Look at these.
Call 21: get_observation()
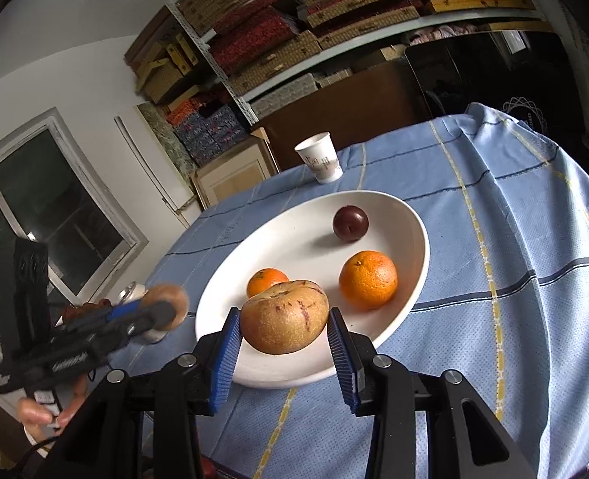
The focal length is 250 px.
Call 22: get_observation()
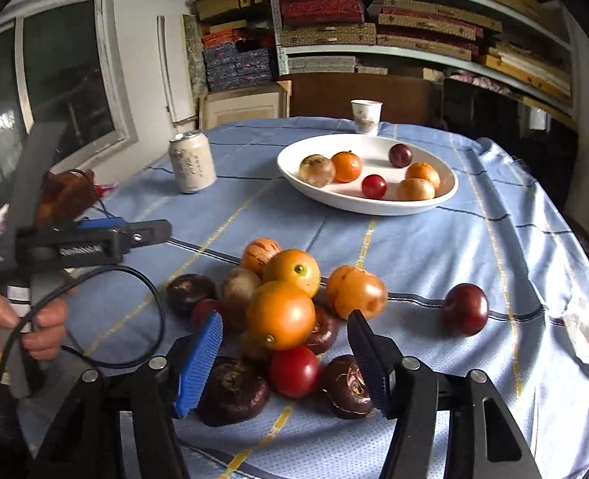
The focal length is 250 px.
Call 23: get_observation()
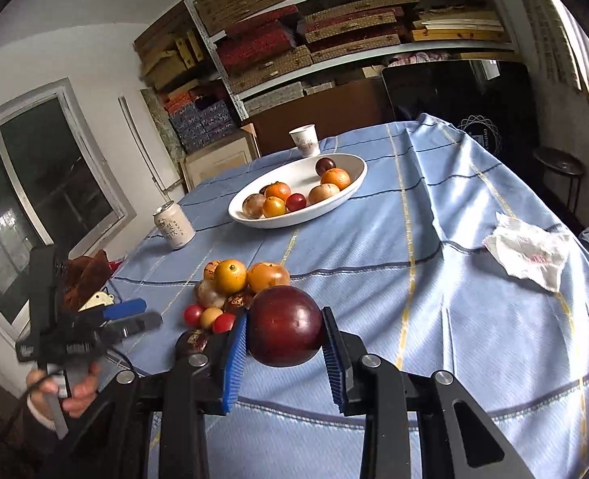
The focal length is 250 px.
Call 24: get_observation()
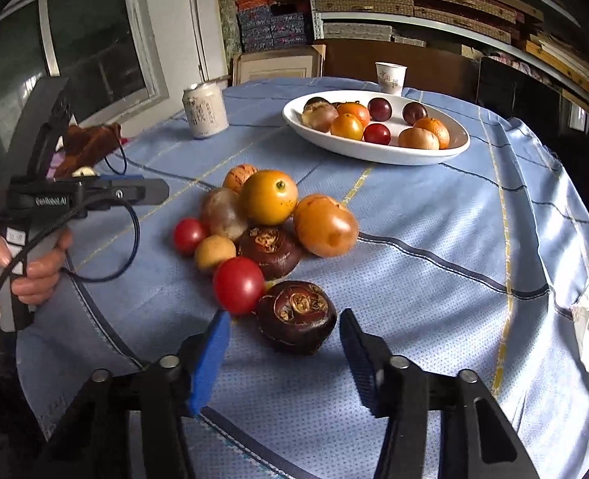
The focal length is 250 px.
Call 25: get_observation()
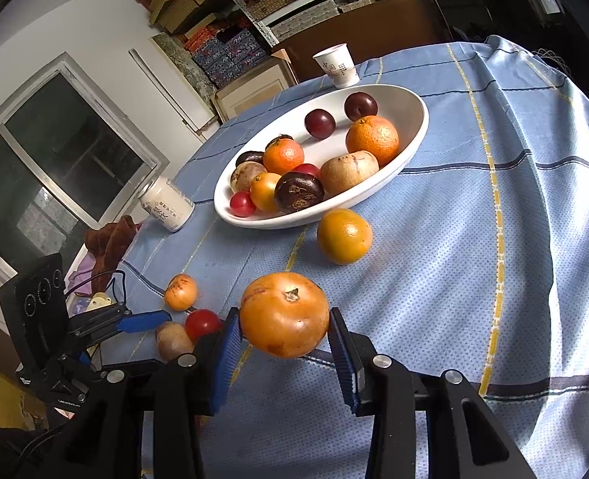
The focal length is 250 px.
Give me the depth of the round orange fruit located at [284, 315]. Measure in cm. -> 10.5 cm
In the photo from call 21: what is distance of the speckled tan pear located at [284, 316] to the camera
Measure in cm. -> 10.9 cm
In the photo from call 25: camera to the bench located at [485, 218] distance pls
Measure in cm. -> 13.4 cm
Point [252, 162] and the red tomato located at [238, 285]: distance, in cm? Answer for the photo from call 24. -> 19.5 cm
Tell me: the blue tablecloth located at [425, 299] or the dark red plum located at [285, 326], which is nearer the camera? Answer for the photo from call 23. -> the dark red plum
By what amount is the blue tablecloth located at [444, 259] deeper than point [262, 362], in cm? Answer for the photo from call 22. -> 8.3 cm
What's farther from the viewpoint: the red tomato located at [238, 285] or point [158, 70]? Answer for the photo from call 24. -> point [158, 70]
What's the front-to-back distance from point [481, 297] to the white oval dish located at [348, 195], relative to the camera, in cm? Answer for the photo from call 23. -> 18.9 cm
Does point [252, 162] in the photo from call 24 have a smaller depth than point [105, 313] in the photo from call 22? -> no
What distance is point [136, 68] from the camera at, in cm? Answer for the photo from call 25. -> 109.2 cm
